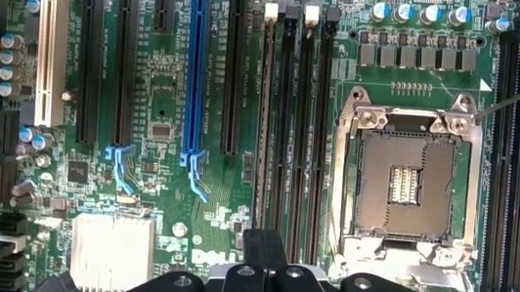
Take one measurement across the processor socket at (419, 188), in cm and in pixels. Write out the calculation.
True span ~ 7.7 cm
Edges: (333, 184), (477, 192)
Span in the image = sqrt((477 - 333)**2 + (192 - 184)**2) = 144 px
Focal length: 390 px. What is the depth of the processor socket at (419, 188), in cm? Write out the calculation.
Distance = focal length * true span / span in the image = 390 * 7.7 / 144 = 20.9 cm
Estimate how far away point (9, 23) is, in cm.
22.3
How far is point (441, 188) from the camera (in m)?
0.205
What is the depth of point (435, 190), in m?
0.206
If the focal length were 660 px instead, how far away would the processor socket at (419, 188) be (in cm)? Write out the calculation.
Distance = focal length * true span / span in the image = 660 * 7.7 / 144 = 35.3 cm
